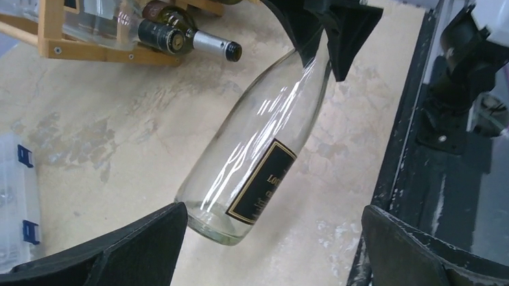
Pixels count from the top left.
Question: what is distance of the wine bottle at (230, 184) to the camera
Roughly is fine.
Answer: about 27 cm

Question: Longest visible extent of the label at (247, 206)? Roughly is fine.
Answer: about 8 cm

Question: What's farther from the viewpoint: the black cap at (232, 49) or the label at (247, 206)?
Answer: the black cap

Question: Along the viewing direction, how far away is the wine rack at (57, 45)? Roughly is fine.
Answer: about 33 cm

